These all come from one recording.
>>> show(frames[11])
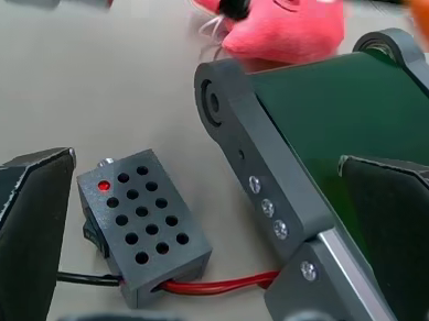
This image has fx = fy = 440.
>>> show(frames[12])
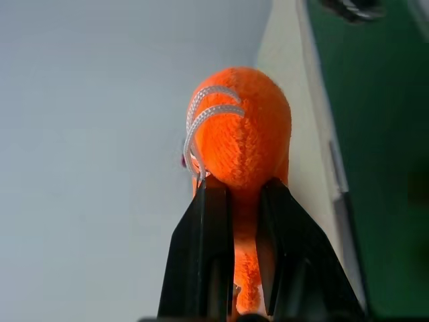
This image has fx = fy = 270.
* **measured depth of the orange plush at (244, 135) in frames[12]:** 7.2 cm
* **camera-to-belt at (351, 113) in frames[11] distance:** 20.3 cm
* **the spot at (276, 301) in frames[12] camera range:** 6.6 cm
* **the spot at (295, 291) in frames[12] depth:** 6.2 cm
